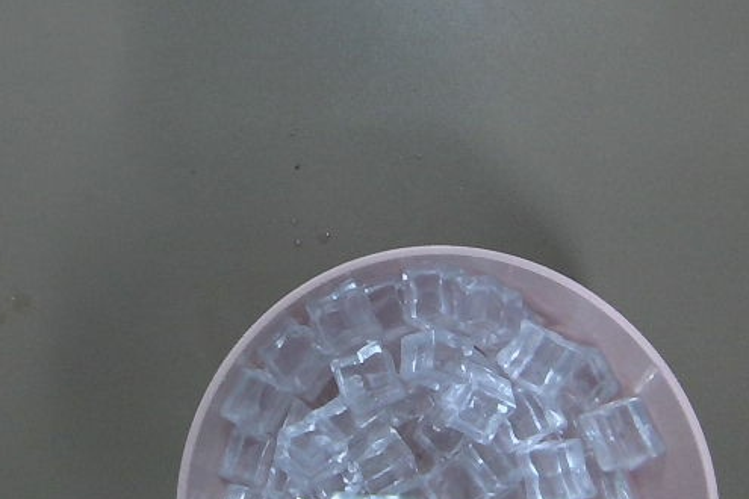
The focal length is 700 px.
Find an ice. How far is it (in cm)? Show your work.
Position in the image: (554, 466)
Opposite edges: (524, 481), (586, 466)
Span in the image = sqrt((586 - 524)**2 + (481 - 466)**2) = 64 px
Real span ~ 2.6 cm
Depth = focal length * real span / span in the image = 700 * 2.6 / 64 = 28.4 cm
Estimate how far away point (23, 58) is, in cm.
37.9
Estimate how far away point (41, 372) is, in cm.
36.7
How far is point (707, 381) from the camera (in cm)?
35.4
